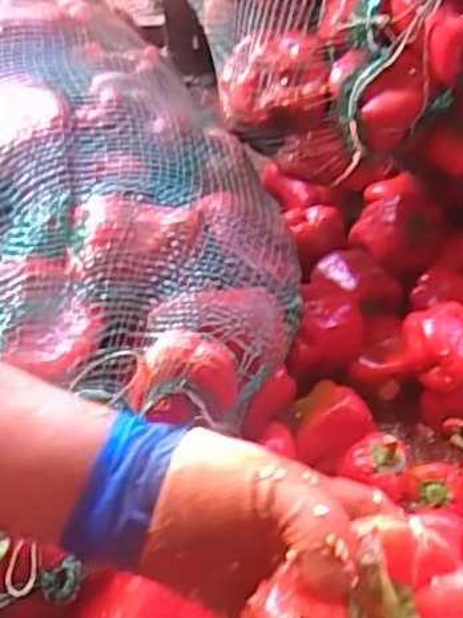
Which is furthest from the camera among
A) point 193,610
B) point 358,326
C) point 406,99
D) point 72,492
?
point 358,326

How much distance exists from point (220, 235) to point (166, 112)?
145mm

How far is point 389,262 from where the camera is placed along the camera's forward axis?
0.830 m

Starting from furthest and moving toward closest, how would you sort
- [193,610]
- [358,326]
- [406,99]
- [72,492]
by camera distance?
[358,326] > [406,99] > [193,610] > [72,492]

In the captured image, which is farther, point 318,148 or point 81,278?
point 318,148

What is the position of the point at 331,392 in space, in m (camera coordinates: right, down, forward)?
(0.102, 0.084, 0.734)

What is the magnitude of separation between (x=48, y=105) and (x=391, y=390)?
1.465 ft

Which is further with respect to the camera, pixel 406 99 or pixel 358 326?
pixel 358 326

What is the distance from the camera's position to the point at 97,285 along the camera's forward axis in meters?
0.590

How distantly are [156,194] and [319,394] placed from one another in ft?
0.855

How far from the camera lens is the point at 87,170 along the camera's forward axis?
0.630 metres

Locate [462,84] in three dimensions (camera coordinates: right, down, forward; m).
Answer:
(0.205, -0.199, 0.634)

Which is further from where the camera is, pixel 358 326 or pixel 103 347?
pixel 358 326

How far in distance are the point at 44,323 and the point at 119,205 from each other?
112 mm

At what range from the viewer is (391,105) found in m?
0.649

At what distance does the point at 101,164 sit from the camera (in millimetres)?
637

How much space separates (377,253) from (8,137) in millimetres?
416

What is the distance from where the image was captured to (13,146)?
63.5 centimetres

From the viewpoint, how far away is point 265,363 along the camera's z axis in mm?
613

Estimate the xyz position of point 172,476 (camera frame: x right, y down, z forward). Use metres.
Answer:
(-0.026, 0.076, 0.340)

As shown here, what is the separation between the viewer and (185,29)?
3.912 ft

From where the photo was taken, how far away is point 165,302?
0.591 m

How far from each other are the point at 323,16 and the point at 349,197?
39.5 cm
